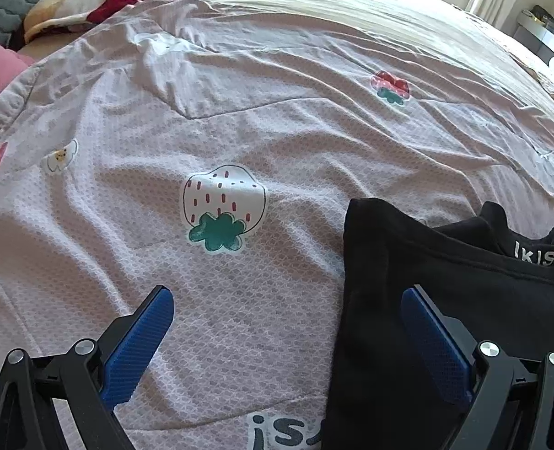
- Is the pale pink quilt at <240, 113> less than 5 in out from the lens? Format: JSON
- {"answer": false}
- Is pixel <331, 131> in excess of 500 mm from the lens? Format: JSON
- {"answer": false}
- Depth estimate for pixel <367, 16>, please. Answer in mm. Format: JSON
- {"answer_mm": 458}
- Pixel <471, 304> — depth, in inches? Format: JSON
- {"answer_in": 6.1}
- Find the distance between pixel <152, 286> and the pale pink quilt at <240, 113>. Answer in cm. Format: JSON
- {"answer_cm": 16.4}
